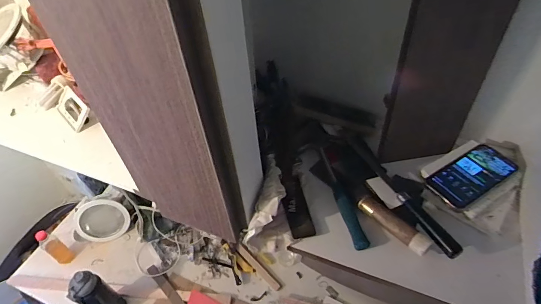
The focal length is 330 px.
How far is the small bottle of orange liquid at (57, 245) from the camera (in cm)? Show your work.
Opposite edges: (37, 232), (71, 261)
Real size across the view ≈ 15.8 cm
Size in the image = √((71 - 37)² + (261 - 232)²) = 45 px
Depth = focal length · real size / size in the image = 330 · 15.8 / 45 = 115.9 cm
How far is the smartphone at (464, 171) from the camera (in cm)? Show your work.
Opposite edges: (436, 195), (499, 152)
Real size across the view ≈ 13.7 cm
Size in the image = √((499 - 436)² + (195 - 152)²) = 76 px
Depth = focal length · real size / size in the image = 330 · 13.7 / 76 = 59.5 cm
